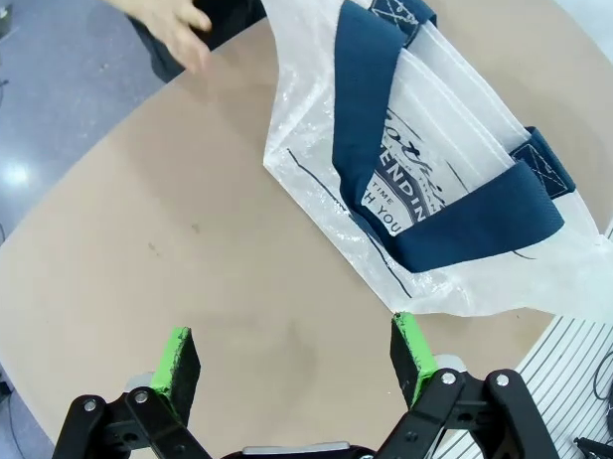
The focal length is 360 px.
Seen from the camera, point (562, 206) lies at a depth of 156 millimetres.
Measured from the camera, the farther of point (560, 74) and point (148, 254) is point (560, 74).
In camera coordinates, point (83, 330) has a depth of 383 millimetres.
